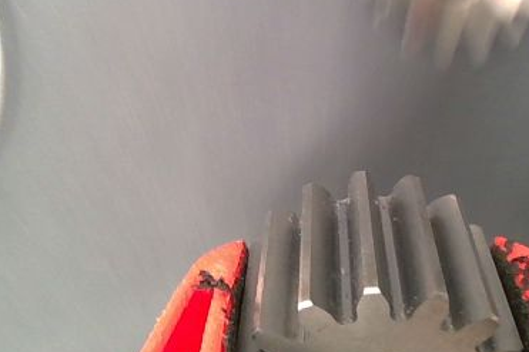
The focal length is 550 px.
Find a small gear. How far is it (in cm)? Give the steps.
Pixel: (378, 339)
Edge pixels: (243, 317), (511, 317)
Size in pixels = 511 − 243 = 268 px
Actual size ≈ 3.9 cm
Depth = focal length × actual size / size in pixels = 550 × 3.9 / 268 = 8.0 cm
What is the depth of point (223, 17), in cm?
15.0
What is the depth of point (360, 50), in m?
0.154
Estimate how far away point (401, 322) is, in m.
0.072
